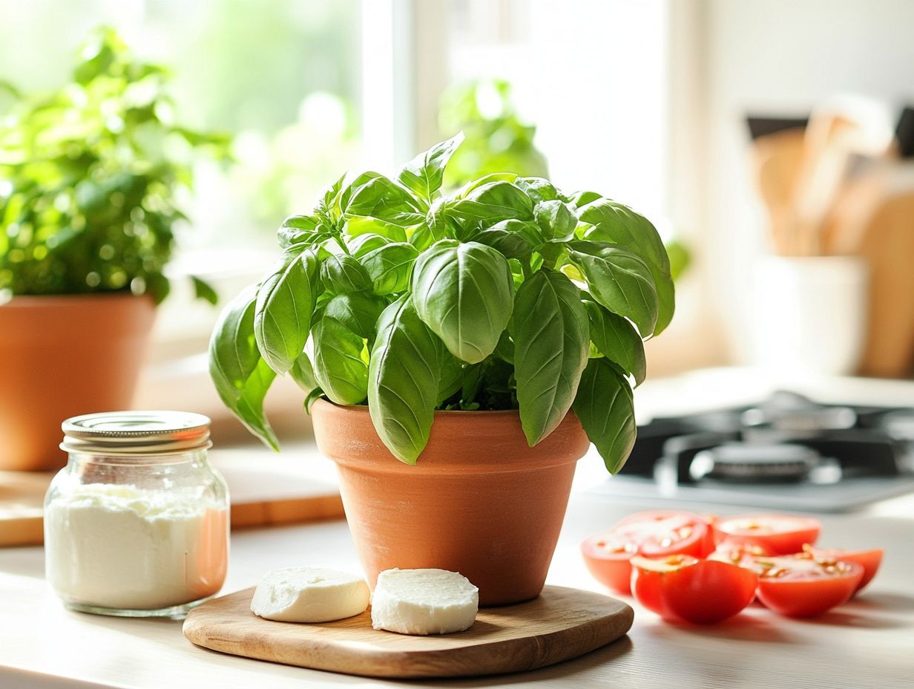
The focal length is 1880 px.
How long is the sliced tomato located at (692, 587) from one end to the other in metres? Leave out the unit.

0.060

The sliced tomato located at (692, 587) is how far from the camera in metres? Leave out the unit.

0.910

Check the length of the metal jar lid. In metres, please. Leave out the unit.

0.072

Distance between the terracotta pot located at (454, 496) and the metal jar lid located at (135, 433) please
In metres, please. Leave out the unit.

0.163

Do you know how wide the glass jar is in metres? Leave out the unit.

0.090

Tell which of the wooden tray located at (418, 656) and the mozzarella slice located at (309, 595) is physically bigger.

wooden tray

